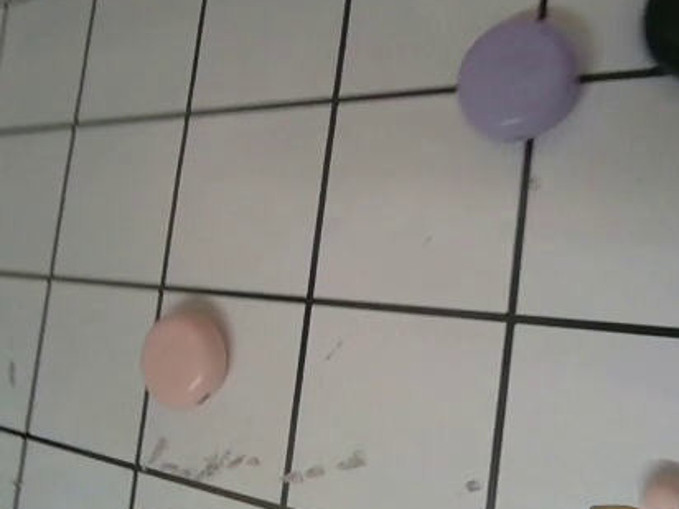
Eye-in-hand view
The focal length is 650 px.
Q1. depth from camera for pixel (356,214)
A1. Roughly 31.1 cm from the viewpoint.

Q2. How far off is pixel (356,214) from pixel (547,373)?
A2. Straight line: 11.5 cm.

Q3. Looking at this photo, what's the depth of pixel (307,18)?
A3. Maybe 34.8 cm.

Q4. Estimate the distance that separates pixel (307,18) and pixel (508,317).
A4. About 19.1 cm apart.

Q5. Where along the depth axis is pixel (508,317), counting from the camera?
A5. 26.3 cm, roughly.

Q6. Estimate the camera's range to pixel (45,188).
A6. The camera is 44.0 cm from pixel (45,188).

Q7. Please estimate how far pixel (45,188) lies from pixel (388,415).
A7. I get 28.9 cm.

